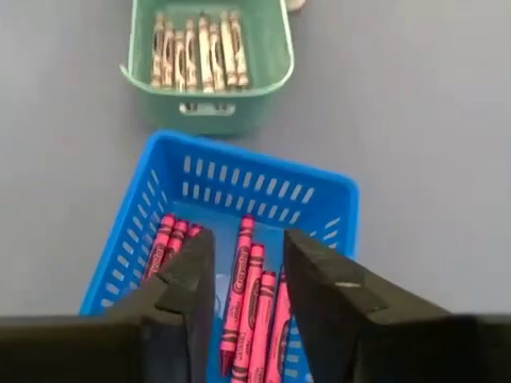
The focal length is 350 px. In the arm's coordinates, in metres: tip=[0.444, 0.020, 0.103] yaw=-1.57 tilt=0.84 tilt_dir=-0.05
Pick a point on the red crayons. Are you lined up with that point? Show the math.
Red crayons: pixel (247, 293)
Where the gripper would land if lowered straight down: (222, 303)
Offset right in the image ≈ 0.014 m
Offset up in the image ≈ 0.006 m
Image right, in the arm's axes = (cos(yaw), sin(yaw)) = (cos(-1.57), sin(-1.57)) = (0.001, -1.000)
Image up, in the arm's axes = (-sin(yaw), cos(yaw)) = (1.000, 0.001)
Move = offset right × image right + offset up × image up = 0.014 × (0.001, -1.000) + 0.006 × (1.000, 0.001) = (0.006, -0.014) m
Target = tip + move = (0.444, 0.020) + (0.006, -0.014) = (0.450, 0.006) m
Length of the move = √(0.006² + (-0.014)²) = 0.015 m
Lined up (within 0.02 m)? 0.015 < 0.02, so yes
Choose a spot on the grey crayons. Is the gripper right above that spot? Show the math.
Grey crayons: pixel (198, 48)
Where the gripper would land if lowered straight down: (222, 303)
Offset right in the image ≈ -0.019 m
Offset up in the image ≈ 0.194 m
Image right, in the arm's axes = (cos(yaw), sin(yaw)) = (cos(-1.57), sin(-1.57)) = (0.001, -1.000)
Image up, in the arm's axes = (-sin(yaw), cos(yaw)) = (1.000, 0.001)
Move = offset right × image right + offset up × image up = -0.019 × (0.001, -1.000) + 0.194 × (1.000, 0.001) = (0.194, 0.019) m
Target = tip + move = (0.444, 0.020) + (0.194, 0.019) = (0.638, 0.039) m
Length of the move = √(0.194² + 0.019²) = 0.195 m
Lined up (within 0.02 m)? 0.195 ≥ 0.02, so no
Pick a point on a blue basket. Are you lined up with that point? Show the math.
Blue basket: pixel (242, 183)
Where the gripper would land if lowered straight down: (222, 303)
Offset right in the image ≈ 0.009 m
Offset up in the image ≈ 0.061 m
Image right, in the arm's axes = (cos(yaw), sin(yaw)) = (cos(-1.57), sin(-1.57)) = (0.001, -1.000)
Image up, in the arm's axes = (-sin(yaw), cos(yaw)) = (1.000, 0.001)
Move = offset right × image right + offset up × image up = 0.009 × (0.001, -1.000) + 0.061 × (1.000, 0.001) = (0.061, -0.009) m
Target = tip + move = (0.444, 0.020) + (0.061, -0.009) = (0.505, 0.011) m
Length of the move = √(0.061² + (-0.009)²) = 0.062 m
Lined up (within 0.02 m)? 0.062 ≥ 0.02, so no
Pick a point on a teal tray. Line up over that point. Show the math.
Teal tray: pixel (207, 106)
Where the gripper would land if lowered straight down: (222, 303)
Offset right in the image ≈ -0.012 m
Offset up in the image ≈ 0.108 m
Image right, in the arm's axes = (cos(yaw), sin(yaw)) = (cos(-1.57), sin(-1.57)) = (0.001, -1.000)
Image up, in the arm's axes = (-sin(yaw), cos(yaw)) = (1.000, 0.001)
Move = offset right × image right + offset up × image up = -0.012 × (0.001, -1.000) + 0.108 × (1.000, 0.001) = (0.108, 0.012) m
Target = tip + move = (0.444, 0.020) + (0.108, 0.012) = (0.552, 0.032) m
Length of the move = √(0.108² + 0.012²) = 0.109 m
Already lined up (within 0.02 m)? 0.109 ≥ 0.02, so no
